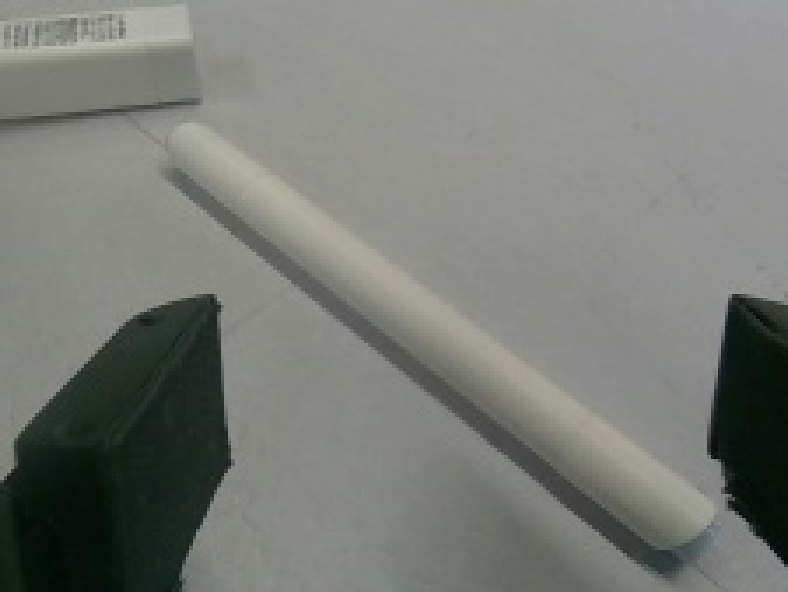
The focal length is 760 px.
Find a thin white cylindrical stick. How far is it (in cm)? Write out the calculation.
Pixel: (432, 324)
Endpoints: (418, 358), (452, 313)
Span in pixels = sqrt((452 - 418)**2 + (358 - 313)**2) = 56 px
True span ~ 1.1 cm
Depth = focal length * true span / span in pixels = 760 * 1.1 / 56 = 14.9 cm
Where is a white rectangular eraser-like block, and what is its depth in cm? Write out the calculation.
Pixel: (1, 61)
Endpoints: (0, 24), (8, 118)
Span in pixels = sqrt((8 - 0)**2 + (118 - 24)**2) = 94 px
True span ~ 2.3 cm
Depth = focal length * true span / span in pixels = 760 * 2.3 / 94 = 18.6 cm
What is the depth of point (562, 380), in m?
0.157
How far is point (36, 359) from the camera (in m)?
0.156
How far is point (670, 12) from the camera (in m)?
0.243
